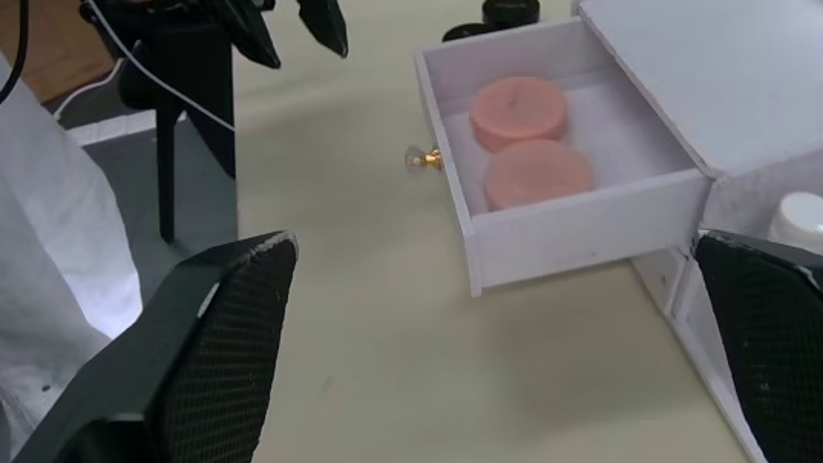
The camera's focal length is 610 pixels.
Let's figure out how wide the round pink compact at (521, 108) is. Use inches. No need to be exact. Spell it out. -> two inches
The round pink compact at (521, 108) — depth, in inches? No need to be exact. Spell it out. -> thirteen inches
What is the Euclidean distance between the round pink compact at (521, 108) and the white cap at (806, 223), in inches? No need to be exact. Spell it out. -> six inches
